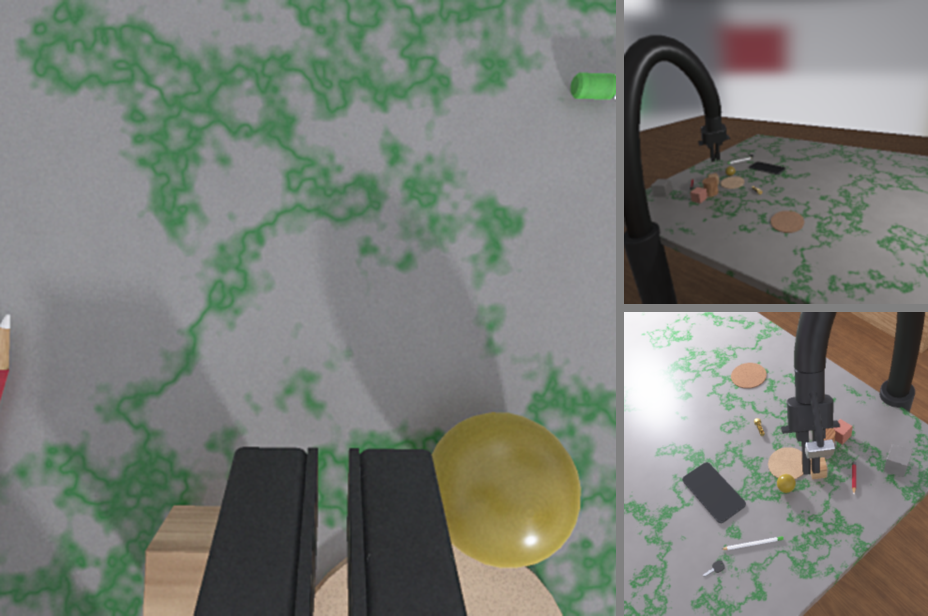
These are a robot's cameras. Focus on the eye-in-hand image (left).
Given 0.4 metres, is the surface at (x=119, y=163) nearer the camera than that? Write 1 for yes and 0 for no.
1
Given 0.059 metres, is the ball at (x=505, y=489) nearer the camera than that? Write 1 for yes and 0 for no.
0
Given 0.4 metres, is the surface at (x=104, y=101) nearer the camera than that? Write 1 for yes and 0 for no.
1
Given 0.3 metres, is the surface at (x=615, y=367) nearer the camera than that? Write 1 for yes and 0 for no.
1
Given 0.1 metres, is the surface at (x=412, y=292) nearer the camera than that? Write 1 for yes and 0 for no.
0
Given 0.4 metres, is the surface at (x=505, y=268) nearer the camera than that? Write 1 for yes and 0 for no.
1
